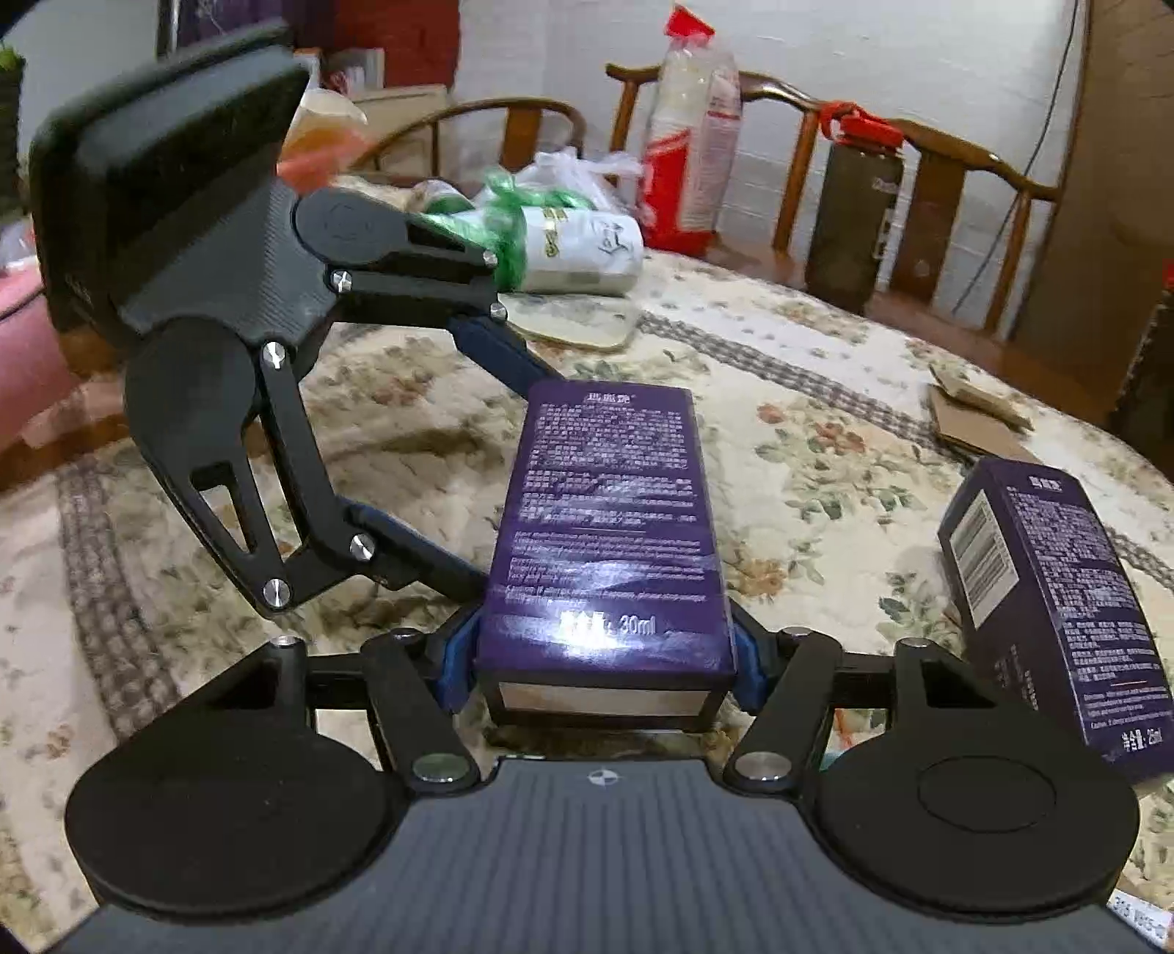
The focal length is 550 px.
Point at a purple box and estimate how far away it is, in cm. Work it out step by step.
Location: (608, 530)
Edge pixels: (495, 549), (719, 560)
Size in pixels = sqrt((719 - 495)^2 + (560 - 549)^2) = 224 px
Actual size: about 5.2 cm
Depth = focal length * actual size / size in pixels = 550 * 5.2 / 224 = 12.8 cm
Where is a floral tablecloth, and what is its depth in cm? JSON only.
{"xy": [807, 456], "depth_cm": 24.0}
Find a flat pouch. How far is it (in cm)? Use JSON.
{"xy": [578, 323], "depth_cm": 31.7}
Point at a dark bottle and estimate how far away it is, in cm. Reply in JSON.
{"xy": [851, 213], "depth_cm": 38.0}
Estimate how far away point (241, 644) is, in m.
0.141
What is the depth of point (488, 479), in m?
0.213
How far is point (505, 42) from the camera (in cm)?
128.0
